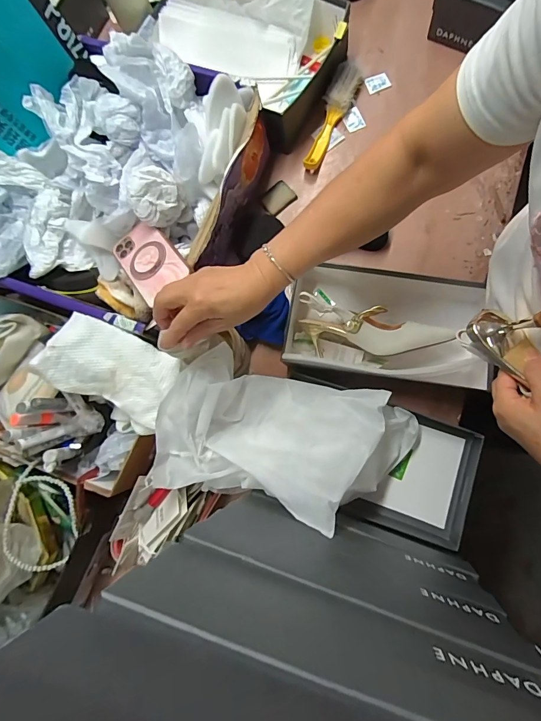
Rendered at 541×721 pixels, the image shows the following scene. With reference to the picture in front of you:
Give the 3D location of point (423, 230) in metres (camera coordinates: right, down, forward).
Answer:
(0.270, -0.229, 0.603)

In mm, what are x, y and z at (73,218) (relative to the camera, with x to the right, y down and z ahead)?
(-263, -200, 541)

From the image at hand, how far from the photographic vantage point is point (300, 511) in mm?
444

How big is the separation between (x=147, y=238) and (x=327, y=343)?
0.308 m

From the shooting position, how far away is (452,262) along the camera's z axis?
1.928 feet

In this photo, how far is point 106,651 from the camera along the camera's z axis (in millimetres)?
211

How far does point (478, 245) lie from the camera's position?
0.579 meters

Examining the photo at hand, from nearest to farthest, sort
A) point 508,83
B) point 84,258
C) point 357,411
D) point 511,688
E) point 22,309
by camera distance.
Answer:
point 508,83 < point 511,688 < point 357,411 < point 84,258 < point 22,309

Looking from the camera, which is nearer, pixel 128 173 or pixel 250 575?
pixel 250 575

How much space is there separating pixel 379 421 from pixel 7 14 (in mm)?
688

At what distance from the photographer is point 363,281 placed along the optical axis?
60.9cm

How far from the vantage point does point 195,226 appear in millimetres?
583

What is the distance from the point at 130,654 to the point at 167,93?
59.0 cm

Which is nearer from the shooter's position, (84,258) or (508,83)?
(508,83)

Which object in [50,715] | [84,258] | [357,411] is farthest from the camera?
[84,258]

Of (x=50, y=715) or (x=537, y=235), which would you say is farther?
(x=537, y=235)

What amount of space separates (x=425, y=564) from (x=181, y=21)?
937mm

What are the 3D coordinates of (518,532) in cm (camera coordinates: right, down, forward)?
(84.8, 57.7, 122.3)

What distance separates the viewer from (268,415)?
520mm

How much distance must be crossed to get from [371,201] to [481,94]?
0.426 ft

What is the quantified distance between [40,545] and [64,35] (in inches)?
27.51

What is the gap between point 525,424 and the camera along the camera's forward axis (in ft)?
1.036

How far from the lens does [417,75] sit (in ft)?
2.071
